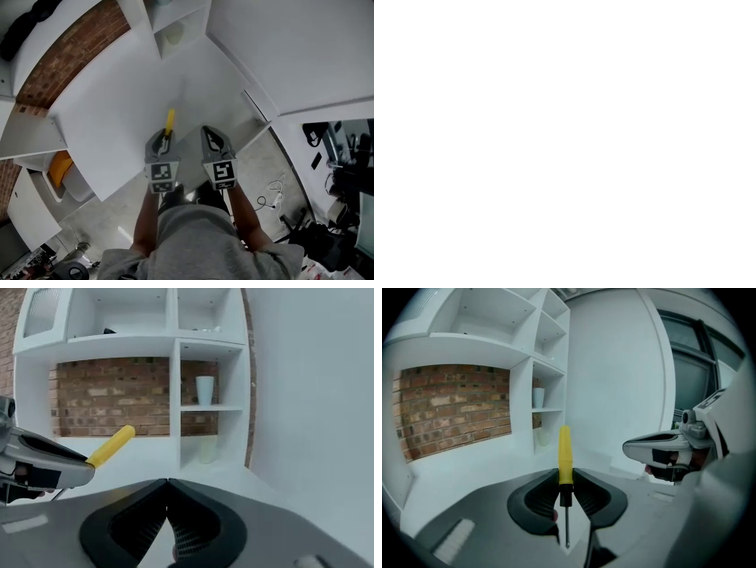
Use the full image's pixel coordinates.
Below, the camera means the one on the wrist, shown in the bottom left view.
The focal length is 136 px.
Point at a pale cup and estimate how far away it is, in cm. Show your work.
Location: (204, 390)
Opposite edges: (205, 376), (205, 405)
Size in pixels = 405 − 376 = 29 px
Actual size ≈ 12.4 cm
Distance = focal length × actual size / size in pixels = 136 × 12.4 / 29 = 58.2 cm
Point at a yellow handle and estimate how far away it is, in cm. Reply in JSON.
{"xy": [112, 444], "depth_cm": 16.8}
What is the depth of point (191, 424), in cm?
80.8
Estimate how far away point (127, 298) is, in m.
0.56
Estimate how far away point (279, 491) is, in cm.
60.4
